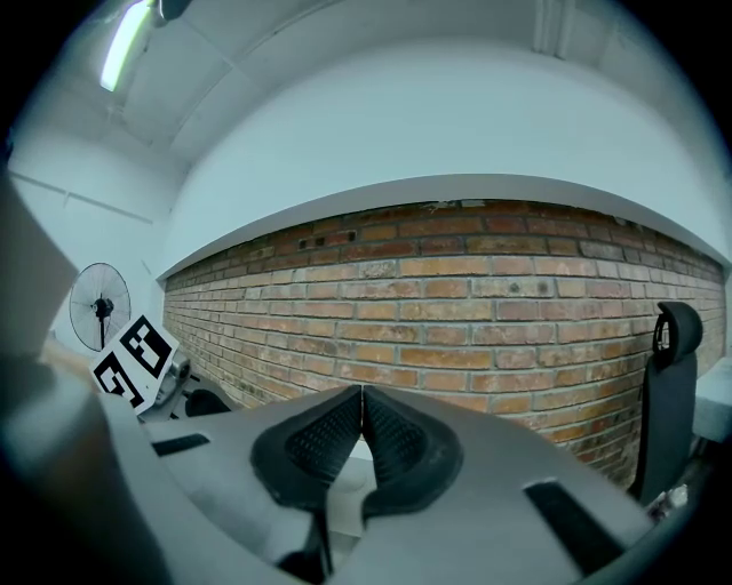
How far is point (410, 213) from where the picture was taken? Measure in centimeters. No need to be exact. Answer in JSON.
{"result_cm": 46}
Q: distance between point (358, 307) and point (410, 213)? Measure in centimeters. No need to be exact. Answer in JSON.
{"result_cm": 31}
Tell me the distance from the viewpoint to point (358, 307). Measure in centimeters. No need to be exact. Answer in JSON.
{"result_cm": 47}
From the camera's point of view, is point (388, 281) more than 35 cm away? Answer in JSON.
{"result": true}
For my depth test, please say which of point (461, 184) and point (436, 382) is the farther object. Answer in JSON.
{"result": "point (436, 382)"}
